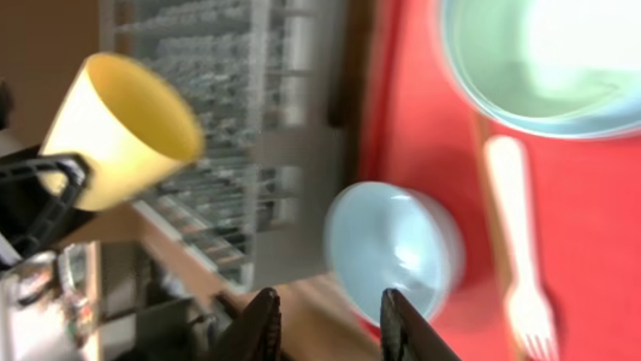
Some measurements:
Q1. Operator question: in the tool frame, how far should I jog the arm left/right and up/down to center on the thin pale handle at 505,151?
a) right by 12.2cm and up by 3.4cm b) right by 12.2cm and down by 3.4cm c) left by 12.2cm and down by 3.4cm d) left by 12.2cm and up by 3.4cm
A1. b

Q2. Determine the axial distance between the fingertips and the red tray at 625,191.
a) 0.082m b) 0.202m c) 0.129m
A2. c

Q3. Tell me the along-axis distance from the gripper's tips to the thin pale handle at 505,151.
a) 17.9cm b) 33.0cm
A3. a

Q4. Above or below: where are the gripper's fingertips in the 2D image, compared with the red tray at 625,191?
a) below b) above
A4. a

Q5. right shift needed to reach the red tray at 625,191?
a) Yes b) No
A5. a

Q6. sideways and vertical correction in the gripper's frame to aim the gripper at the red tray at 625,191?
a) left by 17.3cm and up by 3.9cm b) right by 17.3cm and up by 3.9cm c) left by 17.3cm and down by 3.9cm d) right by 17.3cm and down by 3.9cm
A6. d

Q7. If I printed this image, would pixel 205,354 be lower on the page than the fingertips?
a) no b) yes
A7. b

